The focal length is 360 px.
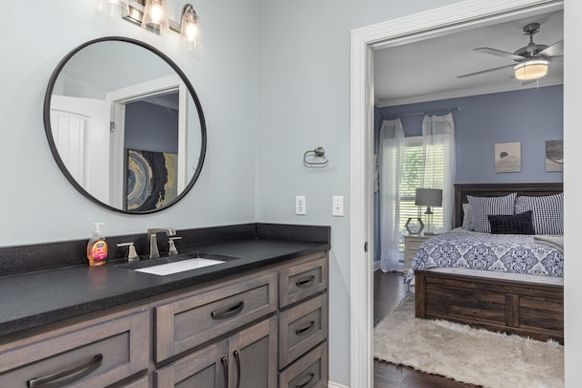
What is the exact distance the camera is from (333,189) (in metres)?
2.12

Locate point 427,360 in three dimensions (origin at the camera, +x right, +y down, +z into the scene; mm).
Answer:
(1007, 1233, 2629)

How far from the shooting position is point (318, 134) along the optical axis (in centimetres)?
219

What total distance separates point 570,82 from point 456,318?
2598 millimetres

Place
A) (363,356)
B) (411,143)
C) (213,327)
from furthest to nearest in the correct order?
(411,143) > (363,356) > (213,327)

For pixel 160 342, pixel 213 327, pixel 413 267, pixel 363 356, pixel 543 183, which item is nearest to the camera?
pixel 160 342

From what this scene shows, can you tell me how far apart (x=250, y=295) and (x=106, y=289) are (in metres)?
0.57

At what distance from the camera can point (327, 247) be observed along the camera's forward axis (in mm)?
2052

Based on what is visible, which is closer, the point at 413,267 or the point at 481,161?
the point at 413,267

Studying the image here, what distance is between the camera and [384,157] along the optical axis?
5.94 meters

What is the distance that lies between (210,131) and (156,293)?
4.05ft

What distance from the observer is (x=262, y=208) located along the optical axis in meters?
2.42

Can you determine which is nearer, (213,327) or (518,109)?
(213,327)

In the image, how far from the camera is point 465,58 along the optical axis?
4.12 metres

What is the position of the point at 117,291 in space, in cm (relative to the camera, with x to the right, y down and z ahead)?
(-50, 28, 102)

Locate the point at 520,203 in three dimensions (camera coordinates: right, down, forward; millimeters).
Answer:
(3071, 123, 4792)

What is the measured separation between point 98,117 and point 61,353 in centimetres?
104

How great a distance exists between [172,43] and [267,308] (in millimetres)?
1440

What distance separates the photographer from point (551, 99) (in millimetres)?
4786

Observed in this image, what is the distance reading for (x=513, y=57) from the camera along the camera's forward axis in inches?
136

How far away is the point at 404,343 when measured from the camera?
2.92 meters

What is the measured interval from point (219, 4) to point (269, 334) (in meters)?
1.89

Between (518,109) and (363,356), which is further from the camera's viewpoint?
(518,109)
